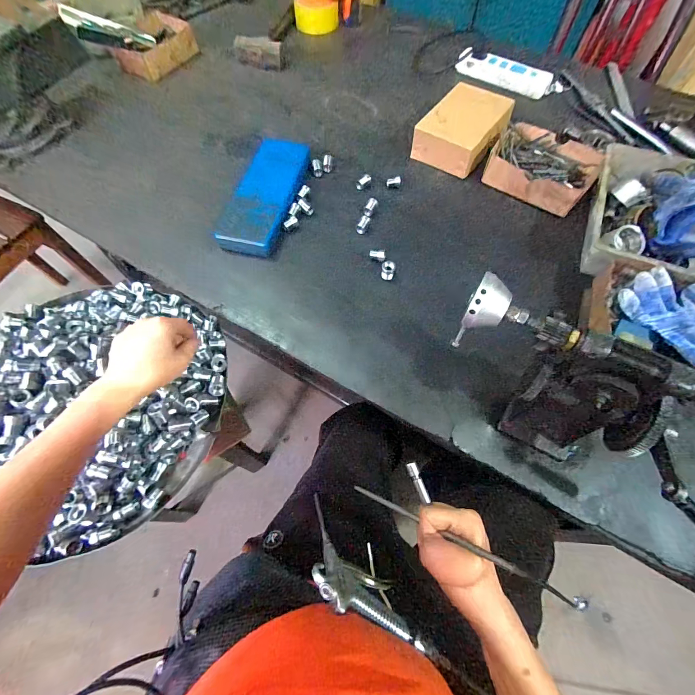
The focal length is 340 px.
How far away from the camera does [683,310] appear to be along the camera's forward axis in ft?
1.491

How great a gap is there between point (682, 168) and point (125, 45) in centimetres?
110.1

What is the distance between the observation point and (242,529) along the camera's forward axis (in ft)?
2.957

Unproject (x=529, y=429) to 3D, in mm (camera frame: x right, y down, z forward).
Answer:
(224, 101, 421)

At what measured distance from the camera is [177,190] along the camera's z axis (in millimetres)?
595

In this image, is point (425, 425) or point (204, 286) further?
point (204, 286)

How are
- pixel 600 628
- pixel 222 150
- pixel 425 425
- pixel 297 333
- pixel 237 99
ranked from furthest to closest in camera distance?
pixel 600 628, pixel 237 99, pixel 222 150, pixel 297 333, pixel 425 425

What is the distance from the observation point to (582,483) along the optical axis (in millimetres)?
401

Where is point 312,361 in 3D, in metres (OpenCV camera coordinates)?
(-0.049, 0.019, 0.474)

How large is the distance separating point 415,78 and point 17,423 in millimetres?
965

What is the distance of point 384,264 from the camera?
52.0cm

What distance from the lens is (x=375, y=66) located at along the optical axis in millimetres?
816

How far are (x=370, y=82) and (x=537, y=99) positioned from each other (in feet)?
1.208

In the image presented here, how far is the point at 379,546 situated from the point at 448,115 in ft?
2.357

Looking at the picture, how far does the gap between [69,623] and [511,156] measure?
137.7 cm

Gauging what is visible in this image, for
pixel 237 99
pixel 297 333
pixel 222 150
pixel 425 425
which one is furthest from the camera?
pixel 237 99

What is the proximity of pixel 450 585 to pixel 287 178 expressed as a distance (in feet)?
1.969

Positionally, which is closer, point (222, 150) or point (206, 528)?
point (222, 150)

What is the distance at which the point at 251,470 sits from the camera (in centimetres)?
94.1

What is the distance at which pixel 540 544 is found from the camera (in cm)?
41.3

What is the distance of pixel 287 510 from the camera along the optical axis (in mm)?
515

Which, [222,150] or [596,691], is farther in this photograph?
[596,691]

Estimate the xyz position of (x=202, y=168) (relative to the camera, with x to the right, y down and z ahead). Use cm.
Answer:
(-26.0, -32.0, 61.3)
